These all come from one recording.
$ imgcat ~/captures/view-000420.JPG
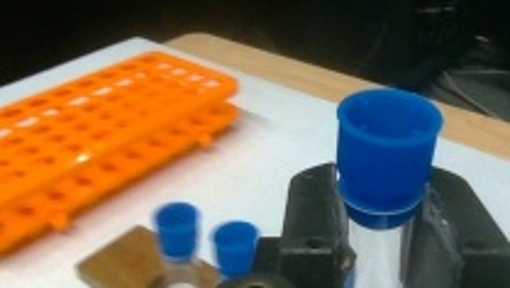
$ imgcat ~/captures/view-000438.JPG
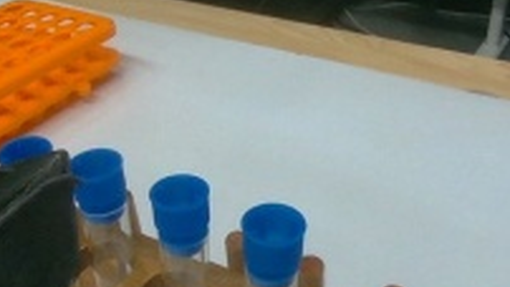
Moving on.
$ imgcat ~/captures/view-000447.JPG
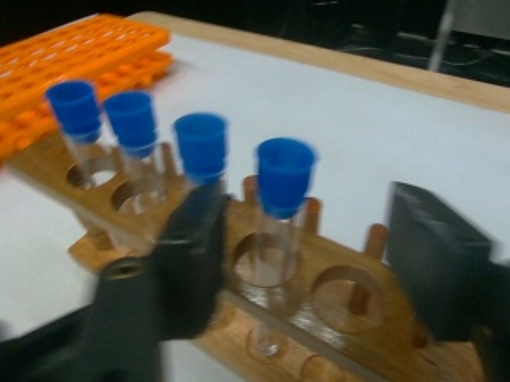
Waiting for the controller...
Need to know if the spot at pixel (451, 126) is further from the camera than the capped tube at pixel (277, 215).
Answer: yes
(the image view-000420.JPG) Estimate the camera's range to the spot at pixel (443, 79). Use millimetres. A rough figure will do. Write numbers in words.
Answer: one thousand nine hundred seventy-three millimetres
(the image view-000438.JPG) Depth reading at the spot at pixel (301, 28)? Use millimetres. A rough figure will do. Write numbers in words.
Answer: five hundred sixty-three millimetres
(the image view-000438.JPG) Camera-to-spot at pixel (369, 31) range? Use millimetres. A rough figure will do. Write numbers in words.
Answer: one thousand nine hundred thirteen millimetres
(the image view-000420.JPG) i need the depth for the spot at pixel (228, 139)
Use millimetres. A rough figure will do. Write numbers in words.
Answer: four hundred eighty-four millimetres
